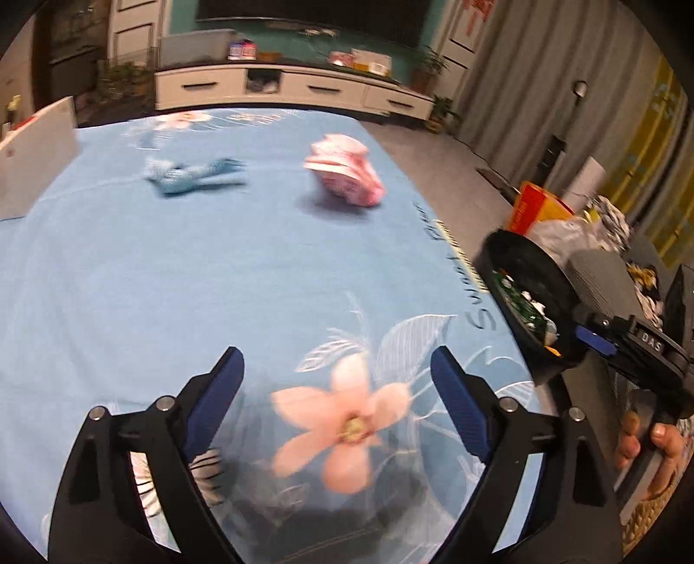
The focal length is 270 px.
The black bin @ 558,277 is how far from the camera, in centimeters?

32.0 centimeters

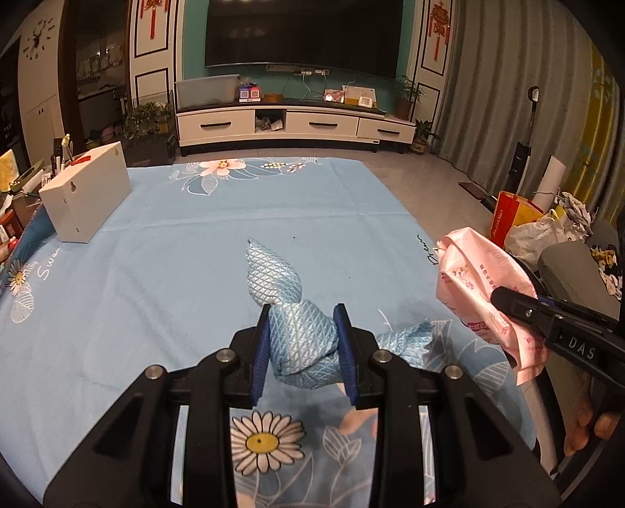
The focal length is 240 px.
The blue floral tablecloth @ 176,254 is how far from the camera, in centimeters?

29.3 centimeters

